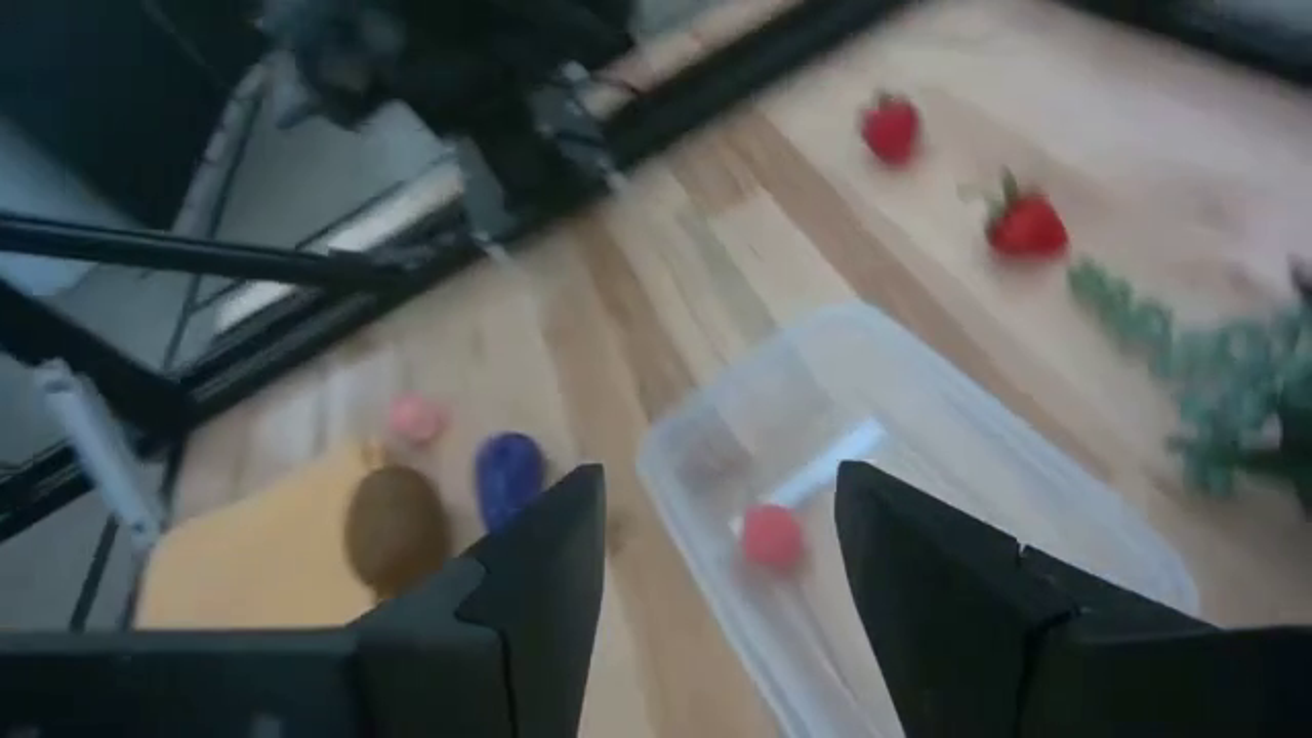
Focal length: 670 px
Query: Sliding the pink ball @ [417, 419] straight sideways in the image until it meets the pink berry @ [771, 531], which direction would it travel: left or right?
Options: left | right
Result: right
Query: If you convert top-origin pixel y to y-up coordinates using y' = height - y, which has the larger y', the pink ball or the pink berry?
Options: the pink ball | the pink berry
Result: the pink ball
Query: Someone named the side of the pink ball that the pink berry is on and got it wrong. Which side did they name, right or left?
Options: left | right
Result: left
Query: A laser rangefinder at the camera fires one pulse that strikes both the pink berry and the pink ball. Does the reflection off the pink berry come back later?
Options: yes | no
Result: no
